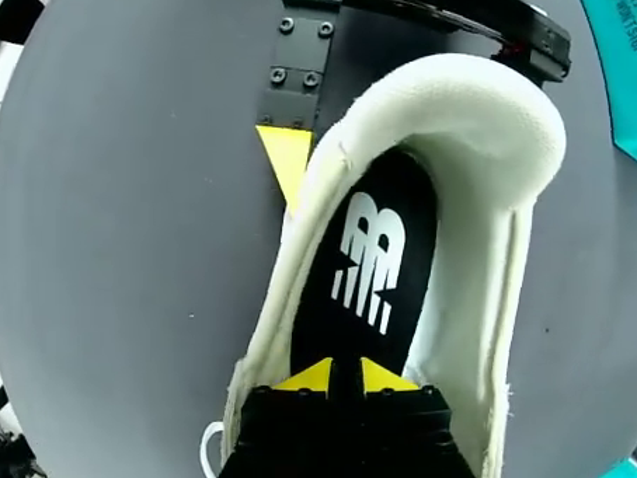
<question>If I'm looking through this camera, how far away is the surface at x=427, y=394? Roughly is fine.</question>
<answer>About 8 cm.</answer>
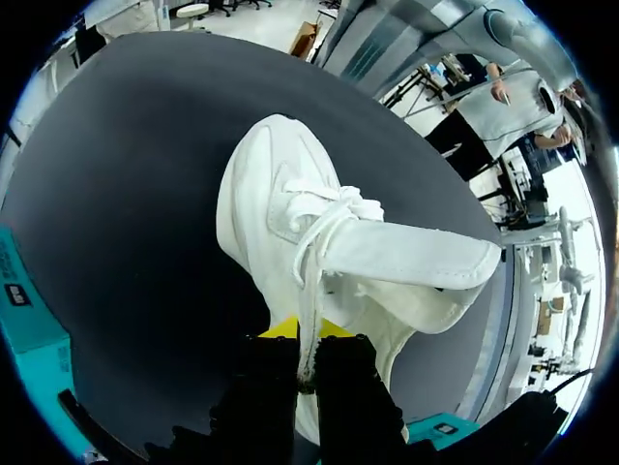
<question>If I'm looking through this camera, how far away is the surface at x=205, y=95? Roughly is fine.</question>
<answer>About 24 cm.</answer>
